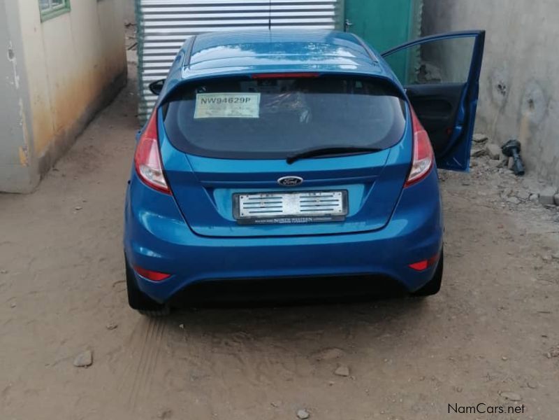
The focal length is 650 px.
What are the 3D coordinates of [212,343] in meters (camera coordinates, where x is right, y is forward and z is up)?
(-0.39, 3.78, -0.78)

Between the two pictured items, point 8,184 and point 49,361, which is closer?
point 49,361

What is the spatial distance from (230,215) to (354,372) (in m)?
1.10

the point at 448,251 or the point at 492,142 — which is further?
the point at 492,142

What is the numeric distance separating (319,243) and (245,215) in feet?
1.28

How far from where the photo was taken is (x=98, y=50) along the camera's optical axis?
9469 mm

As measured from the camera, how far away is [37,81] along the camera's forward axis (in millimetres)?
6500

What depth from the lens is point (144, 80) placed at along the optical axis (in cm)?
859

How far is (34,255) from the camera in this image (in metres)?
5.03

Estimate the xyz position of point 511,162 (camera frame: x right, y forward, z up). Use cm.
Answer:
(237, 663, 49)

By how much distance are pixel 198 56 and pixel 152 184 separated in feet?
3.38

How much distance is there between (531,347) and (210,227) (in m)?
1.97

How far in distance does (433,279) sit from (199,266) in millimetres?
1493

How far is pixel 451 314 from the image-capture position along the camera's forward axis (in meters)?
4.04

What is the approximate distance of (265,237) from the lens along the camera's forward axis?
3.20m

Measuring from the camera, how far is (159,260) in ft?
10.7

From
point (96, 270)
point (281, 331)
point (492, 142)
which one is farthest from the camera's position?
point (492, 142)

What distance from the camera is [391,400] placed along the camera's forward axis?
327 cm

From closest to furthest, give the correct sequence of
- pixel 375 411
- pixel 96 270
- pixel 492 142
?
pixel 375 411
pixel 96 270
pixel 492 142

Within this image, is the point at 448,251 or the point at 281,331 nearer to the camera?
the point at 281,331

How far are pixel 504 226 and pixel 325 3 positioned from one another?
15.1ft

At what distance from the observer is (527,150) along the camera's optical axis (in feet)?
21.2

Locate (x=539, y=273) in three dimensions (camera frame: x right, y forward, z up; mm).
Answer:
(1833, 4578, -447)
